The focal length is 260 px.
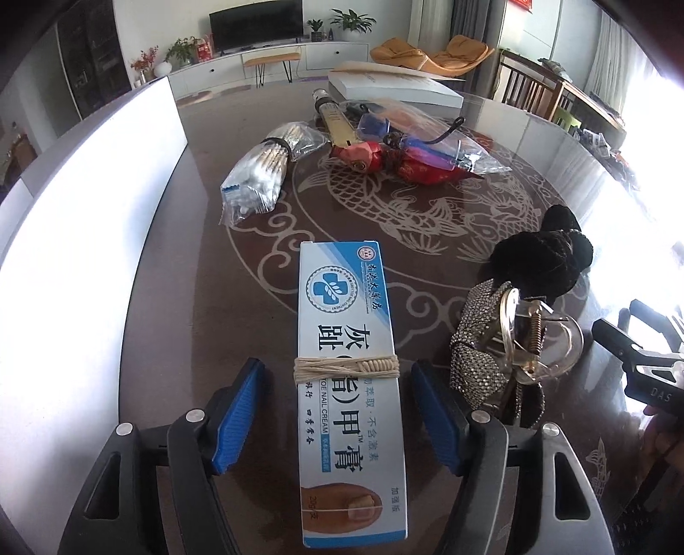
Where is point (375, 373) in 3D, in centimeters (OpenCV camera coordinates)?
(1.5, 2.9, 9.7)

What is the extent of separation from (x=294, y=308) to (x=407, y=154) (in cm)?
14.5

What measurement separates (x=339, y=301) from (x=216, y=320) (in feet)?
0.24

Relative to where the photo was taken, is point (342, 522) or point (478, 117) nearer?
point (342, 522)

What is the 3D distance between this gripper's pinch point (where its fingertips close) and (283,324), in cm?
3.5

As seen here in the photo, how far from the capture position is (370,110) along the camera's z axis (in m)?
0.25

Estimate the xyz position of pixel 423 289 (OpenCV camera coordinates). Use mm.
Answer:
(51, -4, 147)

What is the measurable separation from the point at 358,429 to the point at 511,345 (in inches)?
2.53

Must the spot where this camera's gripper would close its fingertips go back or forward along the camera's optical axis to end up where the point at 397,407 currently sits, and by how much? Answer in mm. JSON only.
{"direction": "back", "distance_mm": 38}

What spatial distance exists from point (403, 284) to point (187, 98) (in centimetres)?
287.3

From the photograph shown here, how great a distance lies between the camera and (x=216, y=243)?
164 mm

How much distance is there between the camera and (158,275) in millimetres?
151

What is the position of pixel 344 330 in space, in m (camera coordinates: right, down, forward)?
(0.004, 0.014, 0.106)

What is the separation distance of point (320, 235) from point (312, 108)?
24.3 cm

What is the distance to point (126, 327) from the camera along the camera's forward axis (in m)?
0.13

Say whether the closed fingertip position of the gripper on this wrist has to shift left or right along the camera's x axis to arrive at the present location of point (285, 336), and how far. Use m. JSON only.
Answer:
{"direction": "left", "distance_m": 0.026}

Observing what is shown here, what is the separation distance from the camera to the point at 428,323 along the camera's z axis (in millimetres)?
137

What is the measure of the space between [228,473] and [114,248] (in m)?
0.15

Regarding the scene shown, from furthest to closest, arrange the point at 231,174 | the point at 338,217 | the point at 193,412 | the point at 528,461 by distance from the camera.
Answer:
the point at 338,217, the point at 231,174, the point at 193,412, the point at 528,461

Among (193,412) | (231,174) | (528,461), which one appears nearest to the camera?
(528,461)

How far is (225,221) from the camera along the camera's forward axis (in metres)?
0.17

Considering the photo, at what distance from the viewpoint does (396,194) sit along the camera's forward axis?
0.619 ft

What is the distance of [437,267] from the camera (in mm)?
155

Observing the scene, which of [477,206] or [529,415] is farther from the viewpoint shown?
[477,206]

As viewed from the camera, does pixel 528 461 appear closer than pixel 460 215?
Yes

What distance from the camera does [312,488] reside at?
0.249 feet

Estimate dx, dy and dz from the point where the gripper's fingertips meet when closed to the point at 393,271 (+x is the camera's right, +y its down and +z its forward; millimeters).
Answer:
(35, -50, 23)
